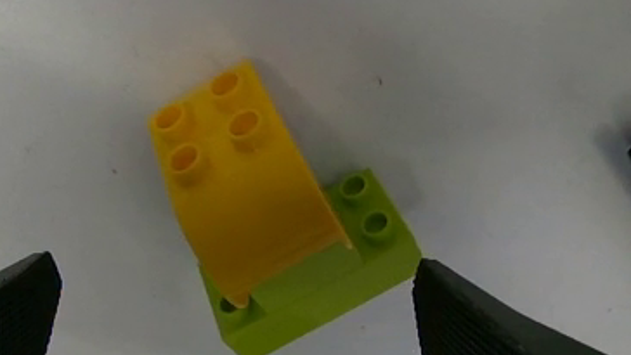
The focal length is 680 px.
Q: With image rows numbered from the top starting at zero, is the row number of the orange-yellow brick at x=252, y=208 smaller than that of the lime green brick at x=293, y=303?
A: Yes.
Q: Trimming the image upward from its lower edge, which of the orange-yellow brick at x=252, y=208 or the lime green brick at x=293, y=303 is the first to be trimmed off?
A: The lime green brick.
